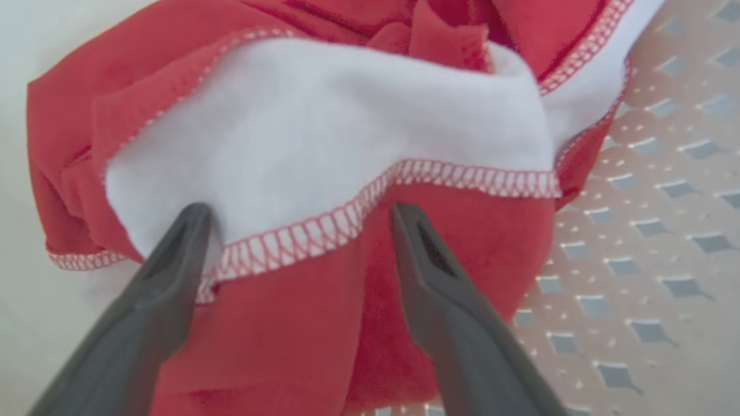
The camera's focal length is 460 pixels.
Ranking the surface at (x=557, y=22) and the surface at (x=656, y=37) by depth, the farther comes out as the surface at (x=656, y=37).
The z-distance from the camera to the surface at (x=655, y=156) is 13.2 cm.
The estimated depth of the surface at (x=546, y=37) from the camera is 11.3 cm.
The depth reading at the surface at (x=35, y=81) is 14.4 cm.
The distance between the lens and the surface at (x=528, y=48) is 11.3 cm.
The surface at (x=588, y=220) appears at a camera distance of 13.6 cm.
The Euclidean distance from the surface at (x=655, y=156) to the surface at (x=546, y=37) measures 4.8 cm.
